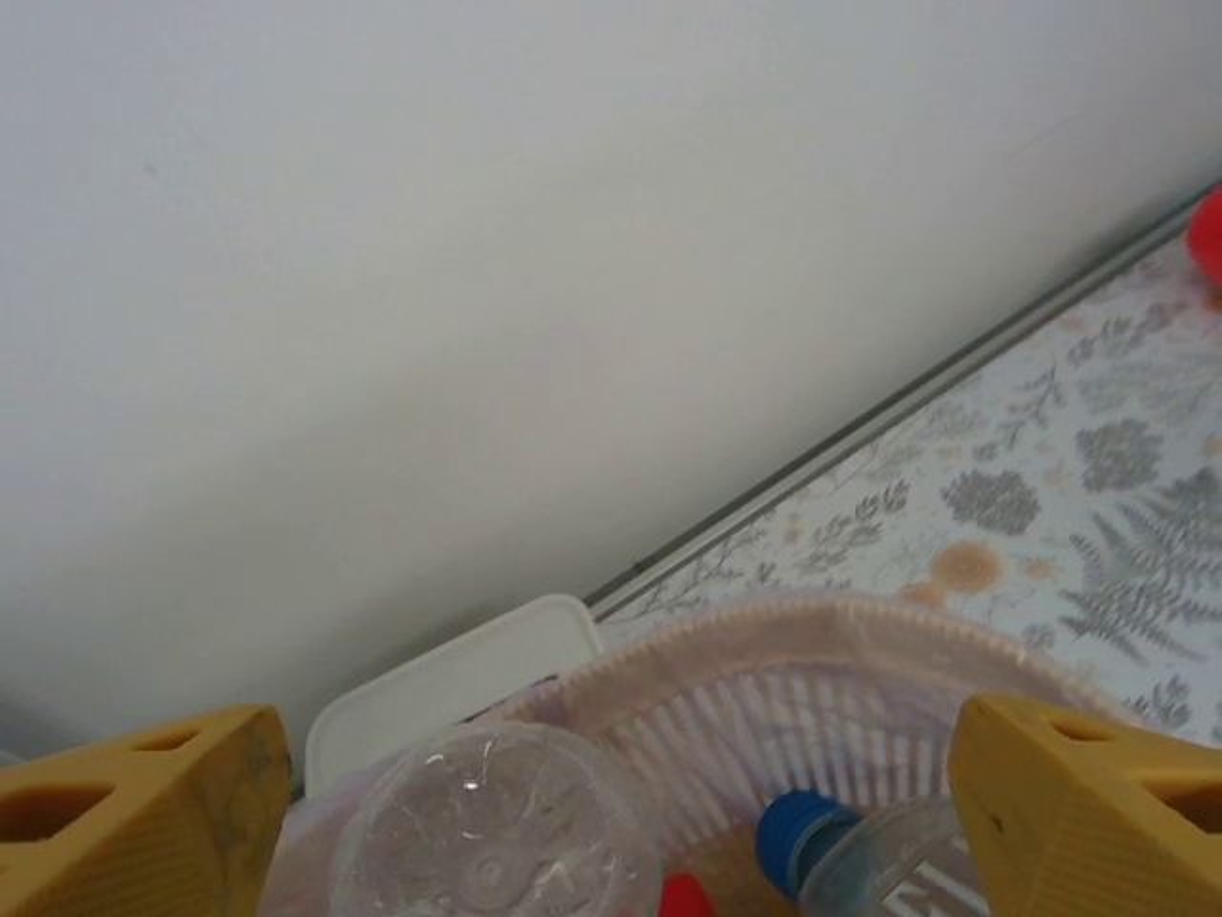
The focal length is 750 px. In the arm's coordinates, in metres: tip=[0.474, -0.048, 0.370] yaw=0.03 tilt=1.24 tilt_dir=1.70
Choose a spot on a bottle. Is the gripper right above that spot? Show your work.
Bottle: pixel (833, 879)
Going straight down, the gripper lands: below the picture
Gap right in the picture ≈ 0.015 m
Gap up in the picture ≈ 0.019 m
Picture right, in the arm's axes = (cos(yaw), sin(yaw)) = (cos(0.03), sin(0.03)) = (1.000, 0.030)
Picture up, in the arm's axes = (-sin(yaw), cos(yaw)) = (-0.030, 1.000)
Move = gap right × picture right + gap up × picture up = 0.015 × (1.000, 0.030) + 0.019 × (-0.030, 1.000) = (0.014, 0.019) m
New position = tip + move = (0.474, -0.048) + (0.014, 0.019) = (0.488, -0.029) m
Length of the move = √(0.014² + 0.019²) = 0.024 m
Lined up (within 0.02 m)? 0.024 ≥ 0.02, so no
